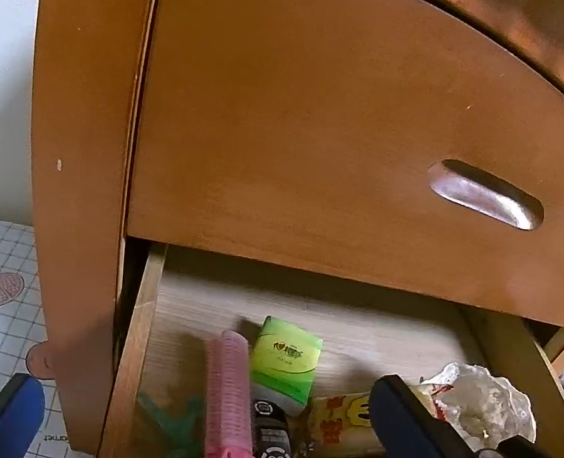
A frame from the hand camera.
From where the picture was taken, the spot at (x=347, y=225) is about one hundred ninety millimetres away.
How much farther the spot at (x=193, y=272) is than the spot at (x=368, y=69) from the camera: one hundred sixty-seven millimetres.
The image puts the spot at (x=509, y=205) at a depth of one hundred ninety-five millimetres.
